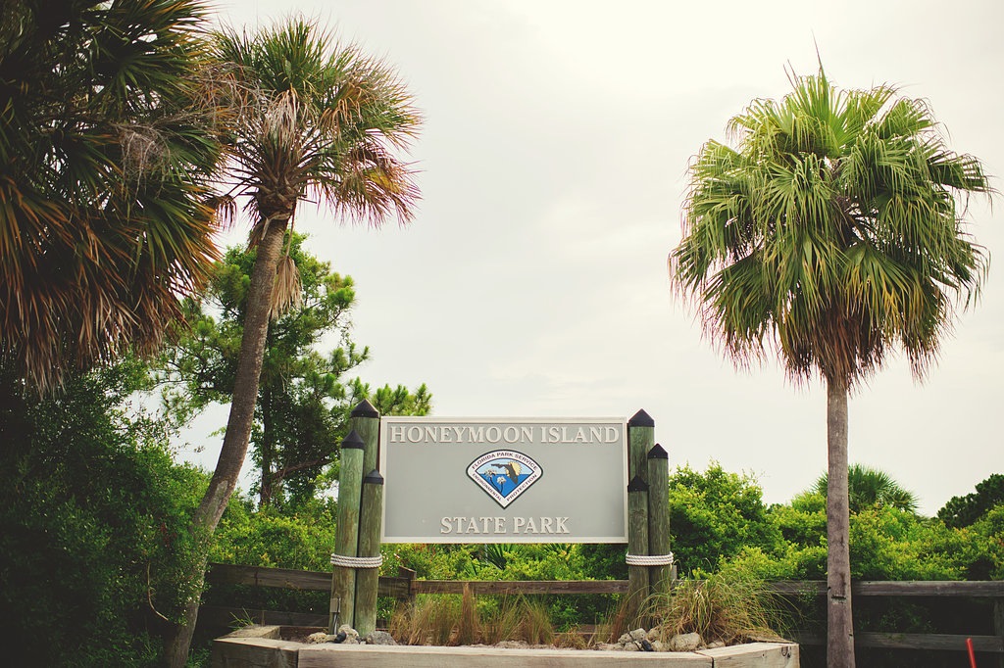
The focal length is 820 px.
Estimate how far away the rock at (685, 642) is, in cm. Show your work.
Endpoints: (667, 643), (702, 642)
Actual size ≈ 30.0 cm
Size in the image = √((702 − 667)² + (643 − 642)²) = 35 px
Distance = focal length × actual size ÷ size in the image = 820 × 30.0 ÷ 35 = 702.9 cm
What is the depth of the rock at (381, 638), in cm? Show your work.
Endpoints: (365, 640), (397, 642)
Actual size ≈ 28.1 cm
Size in the image = √((397 − 365)² + (642 − 640)²) = 32 px
Distance = focal length × actual size ÷ size in the image = 820 × 28.1 ÷ 32 = 720.1 cm
